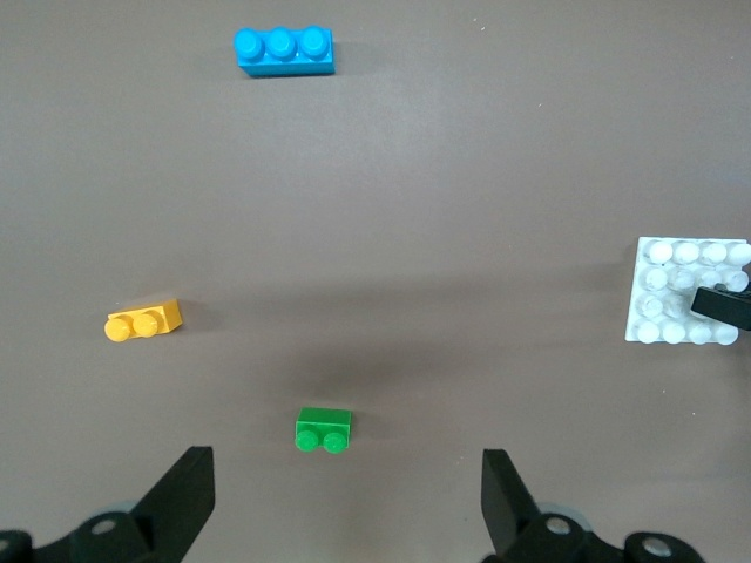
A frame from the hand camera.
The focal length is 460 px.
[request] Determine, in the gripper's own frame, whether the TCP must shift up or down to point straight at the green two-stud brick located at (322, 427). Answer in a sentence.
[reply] In the gripper's frame, pointing straight at the green two-stud brick located at (322, 427) requires the gripper to move down.
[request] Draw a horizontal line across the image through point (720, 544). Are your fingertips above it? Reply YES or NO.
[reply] YES.
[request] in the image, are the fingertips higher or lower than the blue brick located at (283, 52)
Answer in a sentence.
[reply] The fingertips are lower in the image.
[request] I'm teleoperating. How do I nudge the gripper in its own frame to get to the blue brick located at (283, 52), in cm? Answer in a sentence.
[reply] The fingertips will meet the blue brick located at (283, 52) after a gripper-frame move of 8.3 centimeters left, 26.4 centimeters up and 29.6 centimeters forward.
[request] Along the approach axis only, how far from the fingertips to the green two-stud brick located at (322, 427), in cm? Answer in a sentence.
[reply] Projected onto the approach axis, the distance from the fingertips to the green two-stud brick located at (322, 427) comes to 35.3 centimeters.
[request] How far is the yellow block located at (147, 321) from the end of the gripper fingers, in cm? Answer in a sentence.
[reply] The yellow block located at (147, 321) lies roughly 40.1 centimeters from the fingertips.
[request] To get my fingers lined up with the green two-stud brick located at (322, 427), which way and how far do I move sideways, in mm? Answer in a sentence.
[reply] The TCP must translate sideways to align with the green two-stud brick located at (322, 427), by 57 millimeters left.
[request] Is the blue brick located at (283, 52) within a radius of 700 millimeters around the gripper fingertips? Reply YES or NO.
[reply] YES
